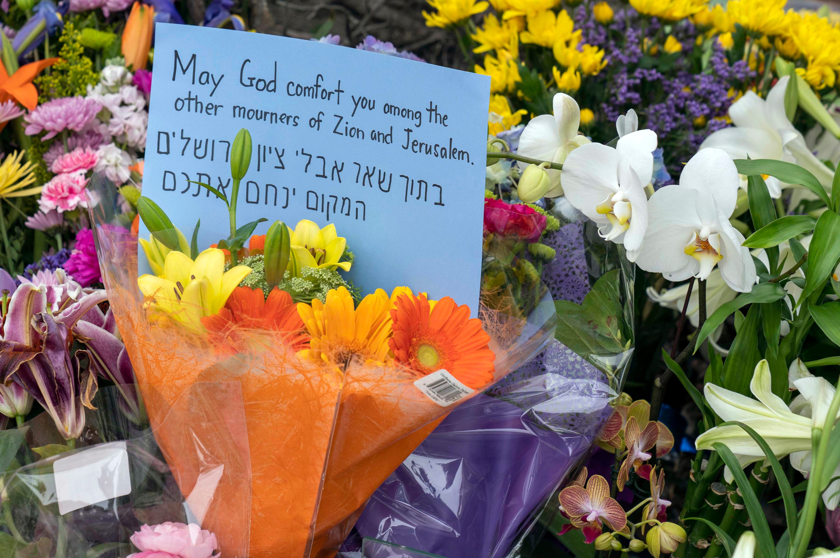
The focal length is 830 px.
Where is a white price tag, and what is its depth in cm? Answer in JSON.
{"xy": [92, 476], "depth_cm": 68.3}
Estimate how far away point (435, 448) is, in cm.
78.1
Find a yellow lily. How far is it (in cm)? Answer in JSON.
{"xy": [191, 286], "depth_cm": 66.8}
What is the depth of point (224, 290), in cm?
68.7
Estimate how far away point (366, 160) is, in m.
0.802
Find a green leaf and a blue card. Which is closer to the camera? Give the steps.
Green leaf: at (777, 472), depth: about 65.0 cm
Blue card: at (325, 150), depth: about 80.5 cm
Comparison: 65.0 < 80.5
Answer: green leaf
